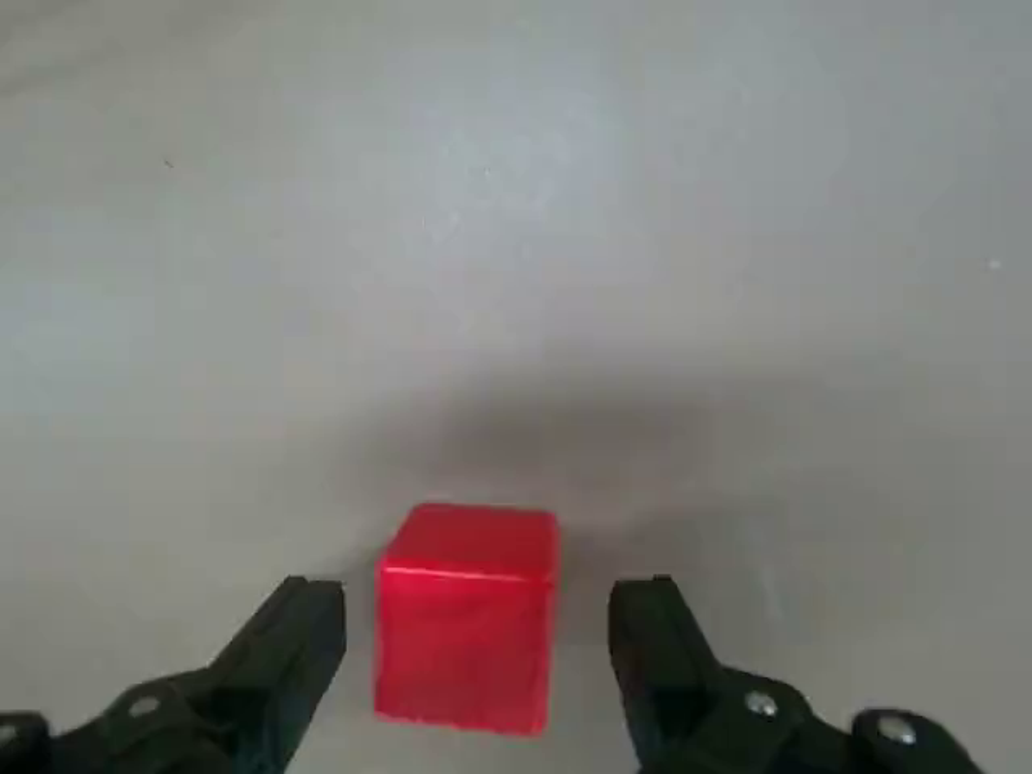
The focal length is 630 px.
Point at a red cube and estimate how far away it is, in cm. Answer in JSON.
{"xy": [465, 621], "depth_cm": 16.0}
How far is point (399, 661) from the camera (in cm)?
16.3
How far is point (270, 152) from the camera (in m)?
0.198
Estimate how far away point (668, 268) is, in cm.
19.7
